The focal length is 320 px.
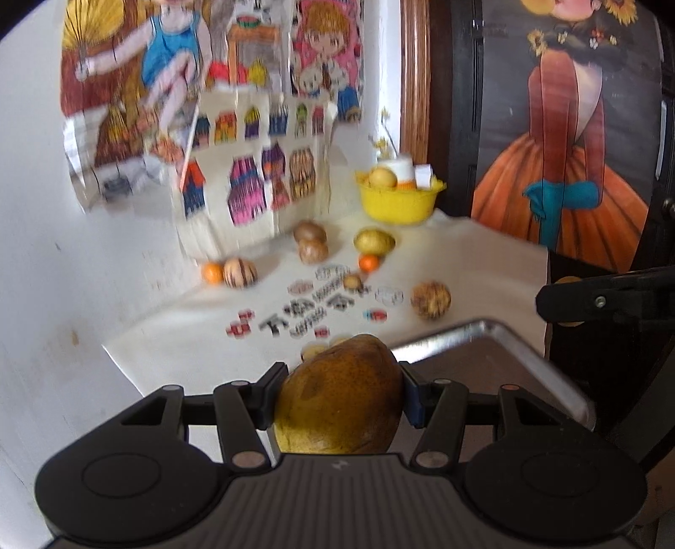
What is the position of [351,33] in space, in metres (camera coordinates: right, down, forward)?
(0.024, -0.596, 0.539)

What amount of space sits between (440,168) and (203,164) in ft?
2.440

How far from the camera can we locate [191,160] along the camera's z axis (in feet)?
1.244

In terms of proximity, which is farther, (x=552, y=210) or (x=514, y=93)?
(x=552, y=210)

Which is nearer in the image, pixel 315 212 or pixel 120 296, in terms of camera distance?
pixel 120 296

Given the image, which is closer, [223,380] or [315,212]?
[223,380]

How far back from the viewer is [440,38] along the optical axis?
659 mm

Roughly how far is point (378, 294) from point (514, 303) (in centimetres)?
21.9

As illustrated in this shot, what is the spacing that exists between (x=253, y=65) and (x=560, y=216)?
36.00 inches

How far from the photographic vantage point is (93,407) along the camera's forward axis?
33.8cm

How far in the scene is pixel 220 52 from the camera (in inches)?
13.34

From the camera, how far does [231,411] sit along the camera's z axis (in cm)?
8.1

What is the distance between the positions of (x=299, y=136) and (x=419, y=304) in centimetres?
39.1

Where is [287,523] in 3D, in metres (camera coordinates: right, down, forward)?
(-0.009, 0.039, 0.042)

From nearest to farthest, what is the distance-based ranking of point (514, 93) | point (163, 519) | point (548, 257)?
point (163, 519), point (548, 257), point (514, 93)

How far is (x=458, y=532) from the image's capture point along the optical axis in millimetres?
38

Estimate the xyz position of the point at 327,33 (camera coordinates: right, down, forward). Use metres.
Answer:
(-0.028, -0.542, 0.488)

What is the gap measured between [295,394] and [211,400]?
1.23 inches

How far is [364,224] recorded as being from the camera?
70.5cm

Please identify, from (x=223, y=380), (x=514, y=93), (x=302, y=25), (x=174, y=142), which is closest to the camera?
(x=223, y=380)

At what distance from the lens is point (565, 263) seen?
32.34 inches

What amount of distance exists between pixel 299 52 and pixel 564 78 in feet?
2.463

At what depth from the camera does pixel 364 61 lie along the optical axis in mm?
615
